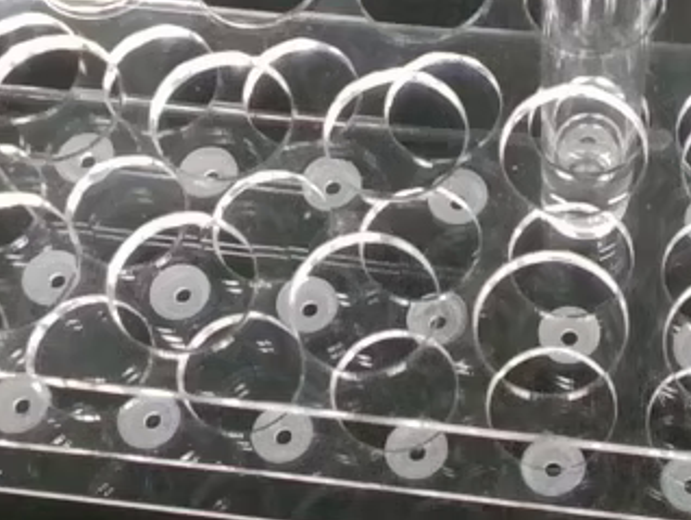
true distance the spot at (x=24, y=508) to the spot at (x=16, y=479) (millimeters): 5
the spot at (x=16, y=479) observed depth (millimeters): 241
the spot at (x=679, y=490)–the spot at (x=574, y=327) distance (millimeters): 35
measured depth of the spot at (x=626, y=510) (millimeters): 222
